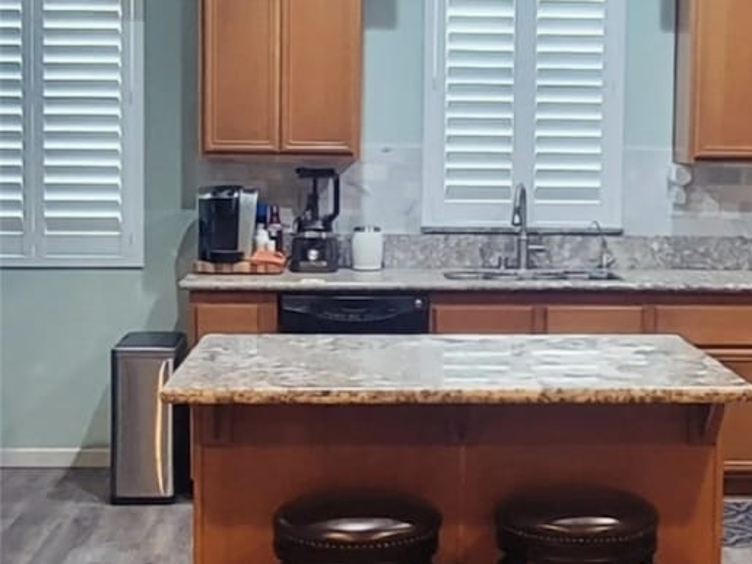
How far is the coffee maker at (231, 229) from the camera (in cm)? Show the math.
Edge pixels: (226, 185), (226, 264)
Physical size ≈ 32.2 cm
Size in pixels = 264 − 185 = 79 px
Focal length ≈ 1470 px
Depth = focal length × physical size / size in pixels = 1470 × 32.2 / 79 = 599.2 cm
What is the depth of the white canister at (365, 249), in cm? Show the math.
Edge pixels: (367, 226), (367, 272)
Physical size ≈ 19.6 cm
Size in pixels = 272 − 226 = 46 px
Depth = focal length × physical size / size in pixels = 1470 × 19.6 / 46 = 626.3 cm
